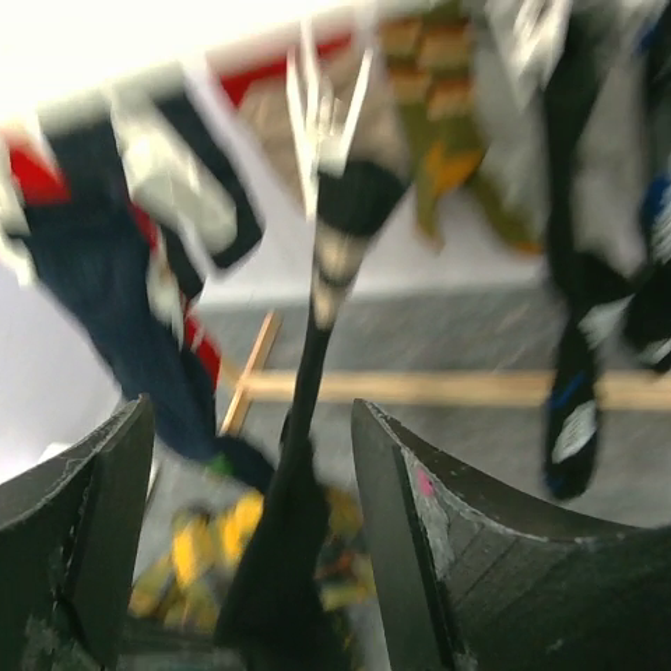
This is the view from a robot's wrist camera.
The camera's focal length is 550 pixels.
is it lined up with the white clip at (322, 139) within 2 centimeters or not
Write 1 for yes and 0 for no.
0
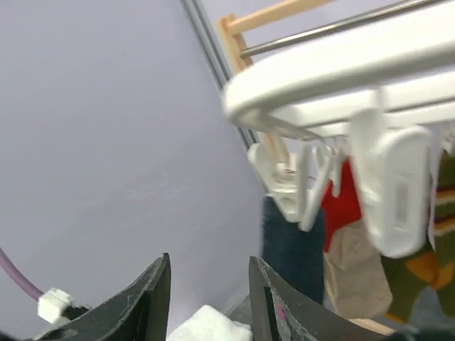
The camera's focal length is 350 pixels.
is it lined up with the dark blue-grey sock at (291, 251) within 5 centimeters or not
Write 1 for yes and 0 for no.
0
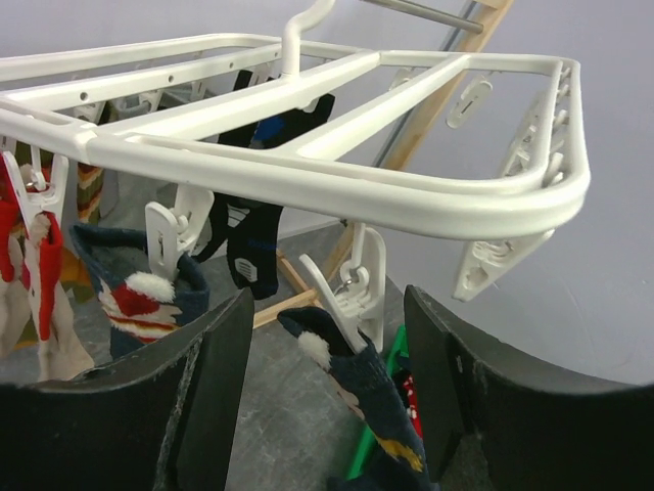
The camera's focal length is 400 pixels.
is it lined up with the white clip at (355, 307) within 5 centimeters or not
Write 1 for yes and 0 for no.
1
